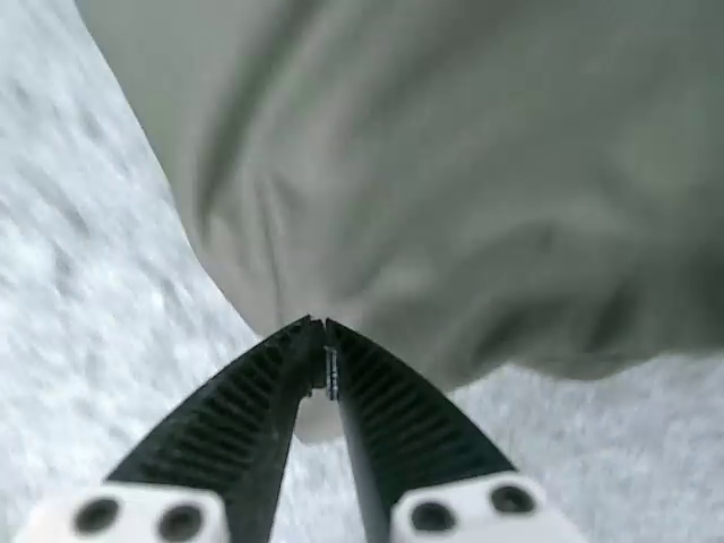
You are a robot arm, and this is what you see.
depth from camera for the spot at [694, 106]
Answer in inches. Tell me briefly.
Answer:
About 5.0 in from the camera.
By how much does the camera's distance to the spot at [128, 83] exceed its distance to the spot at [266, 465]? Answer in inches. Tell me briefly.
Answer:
1.9 in more distance.
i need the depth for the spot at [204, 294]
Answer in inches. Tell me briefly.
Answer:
6.8 in or so.
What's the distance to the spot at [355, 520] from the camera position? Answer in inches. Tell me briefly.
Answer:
9.3 in, roughly.
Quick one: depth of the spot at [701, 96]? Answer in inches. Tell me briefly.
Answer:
About 4.9 in from the camera.
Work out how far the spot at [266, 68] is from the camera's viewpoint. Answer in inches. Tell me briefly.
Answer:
It's about 5.0 in away.
